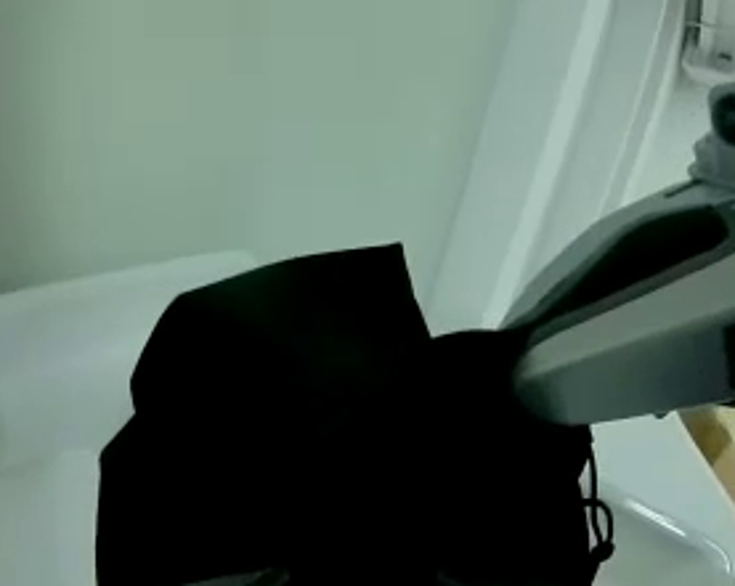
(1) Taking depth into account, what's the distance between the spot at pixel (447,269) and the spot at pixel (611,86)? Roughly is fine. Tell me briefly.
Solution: 51 inches or so.
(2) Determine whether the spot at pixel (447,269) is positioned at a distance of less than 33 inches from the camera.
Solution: nope
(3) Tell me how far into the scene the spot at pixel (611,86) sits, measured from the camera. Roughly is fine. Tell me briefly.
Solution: Its depth is about 62 inches.
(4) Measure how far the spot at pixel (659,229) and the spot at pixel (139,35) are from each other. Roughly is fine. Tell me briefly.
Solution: Somewhere around 19 inches.
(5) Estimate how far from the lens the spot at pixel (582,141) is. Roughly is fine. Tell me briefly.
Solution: Close to 66 inches.
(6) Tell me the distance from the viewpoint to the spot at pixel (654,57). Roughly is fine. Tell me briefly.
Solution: That's 59 inches.
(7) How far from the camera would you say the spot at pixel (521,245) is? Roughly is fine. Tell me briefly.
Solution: Roughly 43 inches.
